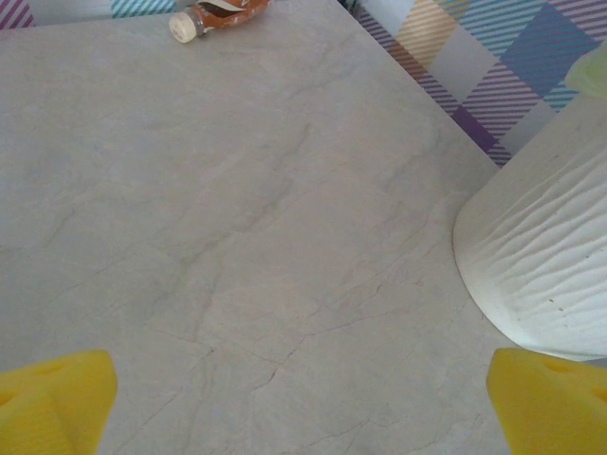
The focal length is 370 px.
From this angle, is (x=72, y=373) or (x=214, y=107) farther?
(x=214, y=107)

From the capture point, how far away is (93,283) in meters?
0.303

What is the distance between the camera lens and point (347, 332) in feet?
1.132

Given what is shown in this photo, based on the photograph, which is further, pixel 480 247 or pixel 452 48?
pixel 452 48

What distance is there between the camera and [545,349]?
1.231 feet

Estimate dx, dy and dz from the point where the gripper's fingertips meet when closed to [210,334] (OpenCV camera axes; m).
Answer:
(-0.074, 0.053, 0.217)

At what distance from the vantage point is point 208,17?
472 mm

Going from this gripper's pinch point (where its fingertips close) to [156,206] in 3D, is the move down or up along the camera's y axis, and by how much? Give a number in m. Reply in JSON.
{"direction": "up", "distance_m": 0.057}

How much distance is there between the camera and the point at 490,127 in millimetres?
604

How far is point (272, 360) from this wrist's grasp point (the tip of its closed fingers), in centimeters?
23.4

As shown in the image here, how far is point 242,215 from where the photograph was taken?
376 millimetres

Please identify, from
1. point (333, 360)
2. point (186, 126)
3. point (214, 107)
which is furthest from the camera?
point (214, 107)

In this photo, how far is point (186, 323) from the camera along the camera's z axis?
308 mm

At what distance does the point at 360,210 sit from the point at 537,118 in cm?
34.0

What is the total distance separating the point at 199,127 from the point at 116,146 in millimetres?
91

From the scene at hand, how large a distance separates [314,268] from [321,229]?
4.7 cm

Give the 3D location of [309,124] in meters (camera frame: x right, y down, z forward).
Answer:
(0.015, -0.132, 0.472)

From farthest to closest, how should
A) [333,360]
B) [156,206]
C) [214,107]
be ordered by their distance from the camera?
[214,107] → [156,206] → [333,360]

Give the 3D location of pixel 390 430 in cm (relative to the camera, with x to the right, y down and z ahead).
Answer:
(7.8, 17.1, 31.1)

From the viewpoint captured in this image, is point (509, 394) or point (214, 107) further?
point (214, 107)

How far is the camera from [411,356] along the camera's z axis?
1.151 feet

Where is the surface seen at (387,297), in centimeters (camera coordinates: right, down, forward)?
(9.0, 6.9, 37.7)

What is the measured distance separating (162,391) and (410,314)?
0.781ft

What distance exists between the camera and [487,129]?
60.9 centimetres

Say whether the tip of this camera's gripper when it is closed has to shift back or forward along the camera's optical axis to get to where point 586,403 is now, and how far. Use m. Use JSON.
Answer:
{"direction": "back", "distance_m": 0.029}

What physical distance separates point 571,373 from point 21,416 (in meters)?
0.103
